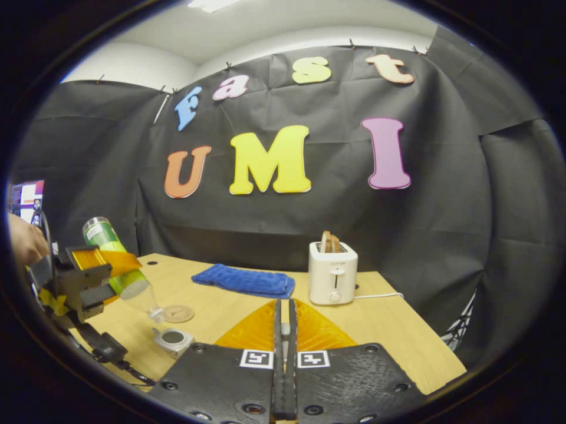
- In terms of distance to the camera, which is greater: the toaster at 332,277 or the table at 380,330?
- The toaster
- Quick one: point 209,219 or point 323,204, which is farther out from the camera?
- Point 209,219
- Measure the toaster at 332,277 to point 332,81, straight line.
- 94.8 cm
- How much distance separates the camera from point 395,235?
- 59.7 cm
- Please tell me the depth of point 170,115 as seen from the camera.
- 107.4 cm
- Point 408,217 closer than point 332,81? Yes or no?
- Yes
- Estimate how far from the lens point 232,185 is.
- 83.2 cm
